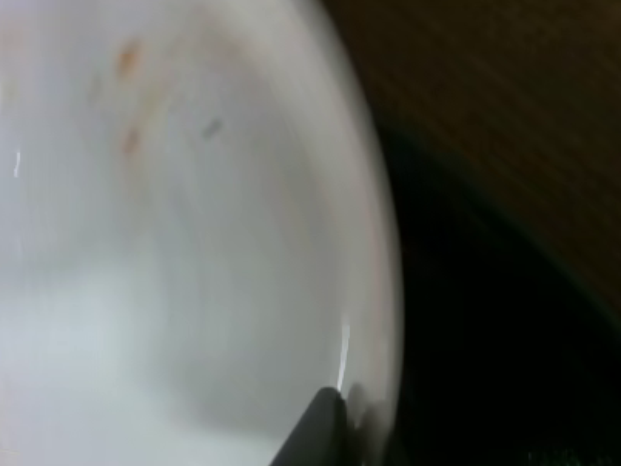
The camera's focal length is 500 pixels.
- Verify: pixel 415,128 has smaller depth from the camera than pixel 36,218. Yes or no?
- yes
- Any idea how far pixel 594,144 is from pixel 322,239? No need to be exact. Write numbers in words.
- two inches
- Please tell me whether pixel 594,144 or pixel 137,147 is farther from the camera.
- pixel 137,147
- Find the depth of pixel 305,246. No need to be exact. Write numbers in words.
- four inches
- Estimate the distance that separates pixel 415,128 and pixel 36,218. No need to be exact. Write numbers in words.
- four inches
